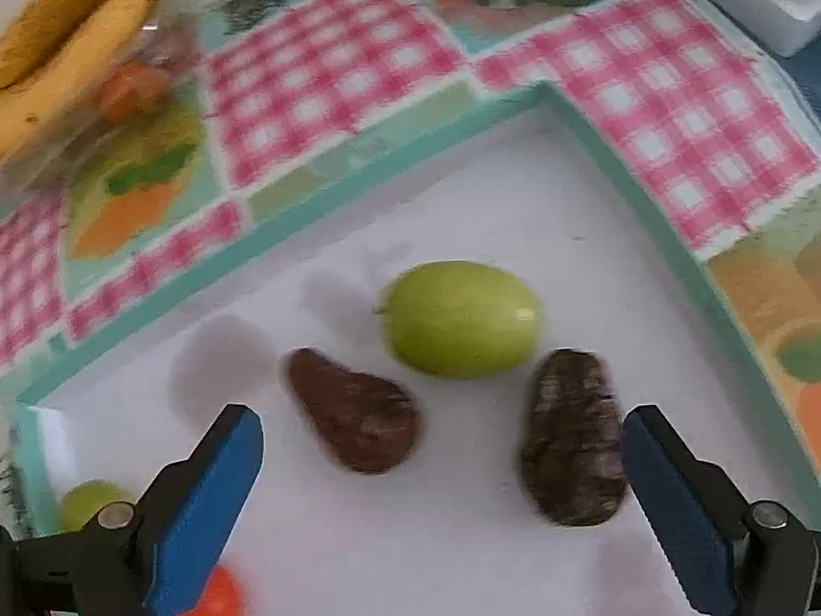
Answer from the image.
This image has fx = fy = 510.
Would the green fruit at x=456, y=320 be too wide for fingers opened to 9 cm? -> No.
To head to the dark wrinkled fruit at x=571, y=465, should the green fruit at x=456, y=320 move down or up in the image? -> Down.
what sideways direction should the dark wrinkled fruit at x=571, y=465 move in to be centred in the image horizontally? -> Left.
